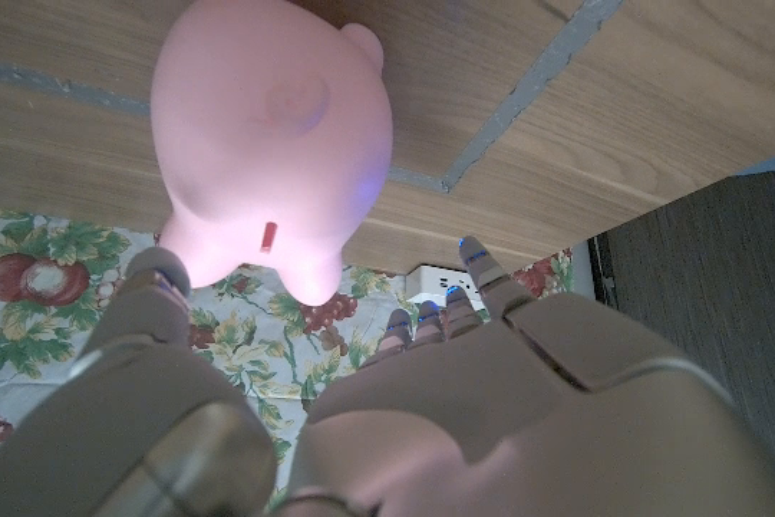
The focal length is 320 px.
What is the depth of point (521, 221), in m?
0.371
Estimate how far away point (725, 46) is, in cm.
17.8
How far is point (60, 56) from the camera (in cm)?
20.3
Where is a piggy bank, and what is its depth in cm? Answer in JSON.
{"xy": [270, 144], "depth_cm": 12.5}
